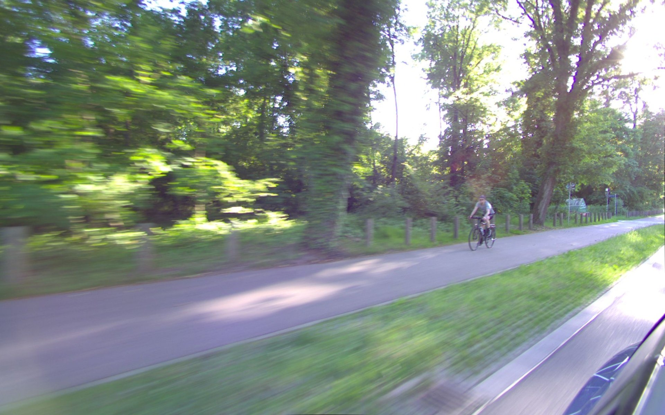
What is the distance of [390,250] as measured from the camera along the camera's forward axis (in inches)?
376

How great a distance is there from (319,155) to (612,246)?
33.7ft

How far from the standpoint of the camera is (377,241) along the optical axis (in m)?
10.3

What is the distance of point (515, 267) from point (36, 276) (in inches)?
360

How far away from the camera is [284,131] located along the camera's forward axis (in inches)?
681

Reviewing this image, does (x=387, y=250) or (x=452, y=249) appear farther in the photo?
(x=452, y=249)

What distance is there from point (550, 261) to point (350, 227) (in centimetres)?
568

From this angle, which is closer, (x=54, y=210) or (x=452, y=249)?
(x=54, y=210)

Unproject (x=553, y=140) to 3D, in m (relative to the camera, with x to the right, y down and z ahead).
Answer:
(12.95, -3.51, 19.72)

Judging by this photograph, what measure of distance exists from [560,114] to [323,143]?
17.5 meters

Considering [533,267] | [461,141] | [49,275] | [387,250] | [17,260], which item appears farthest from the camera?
[461,141]

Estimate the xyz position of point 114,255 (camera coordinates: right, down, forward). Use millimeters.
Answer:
(-3942, 916, 6345)

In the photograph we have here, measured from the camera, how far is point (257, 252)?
7637 mm

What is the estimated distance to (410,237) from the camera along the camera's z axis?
10.6 metres

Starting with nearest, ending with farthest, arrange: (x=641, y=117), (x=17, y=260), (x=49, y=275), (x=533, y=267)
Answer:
1. (x=49, y=275)
2. (x=17, y=260)
3. (x=533, y=267)
4. (x=641, y=117)

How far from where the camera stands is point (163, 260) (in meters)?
6.43

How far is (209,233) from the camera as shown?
8159 mm

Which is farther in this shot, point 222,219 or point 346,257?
point 222,219

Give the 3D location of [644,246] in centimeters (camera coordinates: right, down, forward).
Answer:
(1159, 151, 1259)

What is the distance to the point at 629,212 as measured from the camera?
144 ft

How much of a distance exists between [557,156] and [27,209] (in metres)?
22.0

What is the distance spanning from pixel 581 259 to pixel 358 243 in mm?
5666

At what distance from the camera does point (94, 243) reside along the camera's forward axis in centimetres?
687
